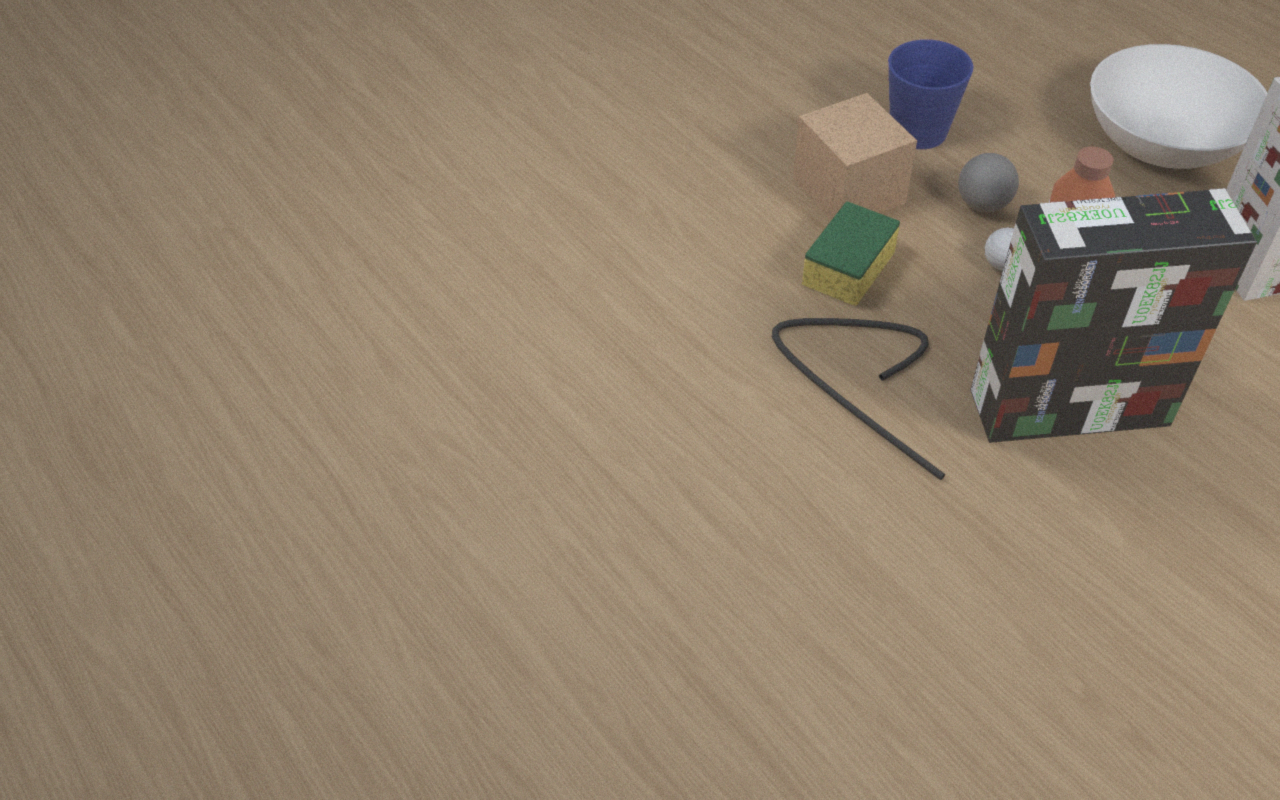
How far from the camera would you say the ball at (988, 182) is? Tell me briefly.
Depth: 122.2 centimeters.

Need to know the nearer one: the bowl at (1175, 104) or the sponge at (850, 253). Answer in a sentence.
The sponge sits closer.

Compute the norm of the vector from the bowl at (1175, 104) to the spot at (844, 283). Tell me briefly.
Somewhere around 46.5 centimeters.

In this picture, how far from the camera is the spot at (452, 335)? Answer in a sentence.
Its depth is about 116.8 centimeters.

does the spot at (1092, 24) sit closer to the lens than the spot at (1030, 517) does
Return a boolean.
false

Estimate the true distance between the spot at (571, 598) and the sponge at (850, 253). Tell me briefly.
Approximately 41.7 centimeters.

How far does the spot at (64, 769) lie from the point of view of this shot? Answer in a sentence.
The depth is 90.4 centimeters.

